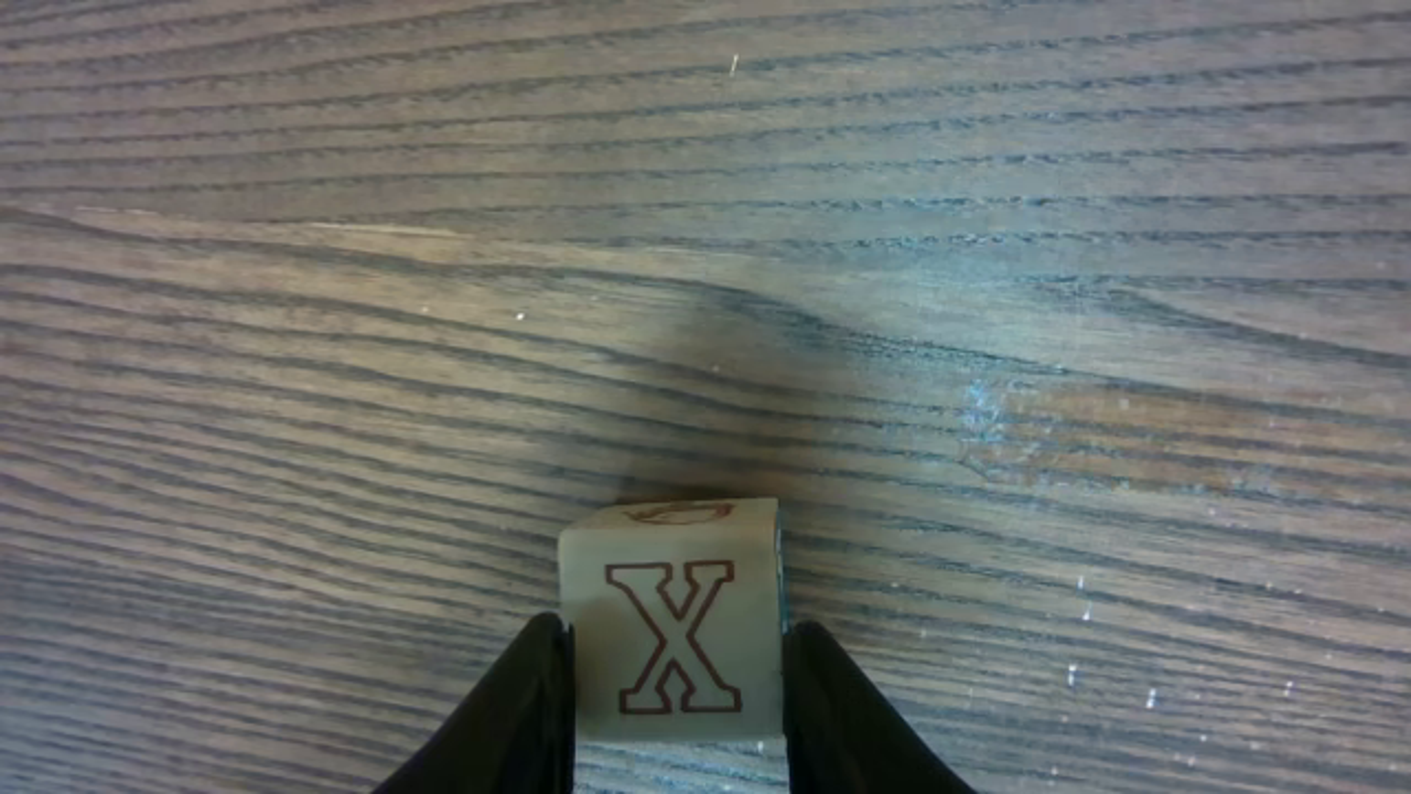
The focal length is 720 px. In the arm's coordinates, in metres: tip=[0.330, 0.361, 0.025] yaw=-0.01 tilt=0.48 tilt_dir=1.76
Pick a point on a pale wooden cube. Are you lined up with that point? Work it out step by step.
Pale wooden cube: at (669, 565)
Where the gripper would land: (697, 656)
Error right in the image ≈ -0.004 m
Error up in the image ≈ 0.012 m
Image right, in the arm's axes = (cos(yaw), sin(yaw)) = (cos(-0.01), sin(-0.01)) = (1.000, -0.010)
Image up, in the arm's axes = (-sin(yaw), cos(yaw)) = (0.010, 1.000)
Move = error right × image right + error up × image up = -0.004 × (1.000, -0.010) + 0.012 × (0.010, 1.000) = (-0.004, 0.012) m
New position = tip + move = (0.330, 0.361) + (-0.004, 0.012) = (0.326, 0.373) m
Distance to move = √((-0.004)² + 0.012²) = 0.013 m
Lined up (within 0.02 m)? 0.013 < 0.02, so yes
